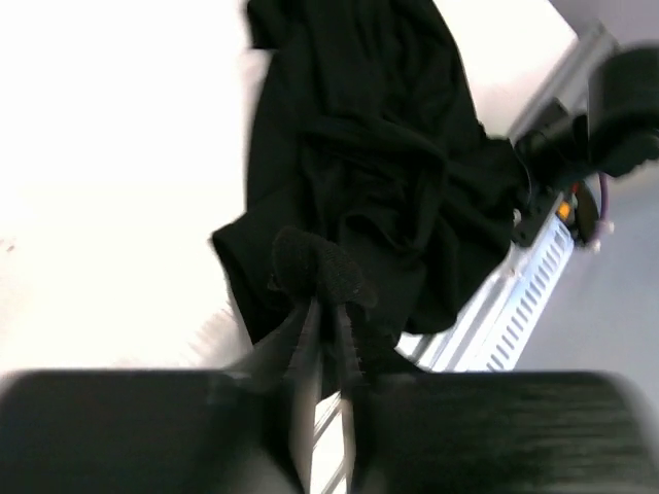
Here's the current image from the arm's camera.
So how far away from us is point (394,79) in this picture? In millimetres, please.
About 373 mm.

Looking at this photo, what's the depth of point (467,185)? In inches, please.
About 13.4 in.

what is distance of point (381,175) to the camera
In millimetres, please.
About 316 mm.

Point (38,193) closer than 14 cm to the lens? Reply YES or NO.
NO.

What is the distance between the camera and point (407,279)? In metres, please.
About 0.307 m.

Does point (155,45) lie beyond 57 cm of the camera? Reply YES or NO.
NO.

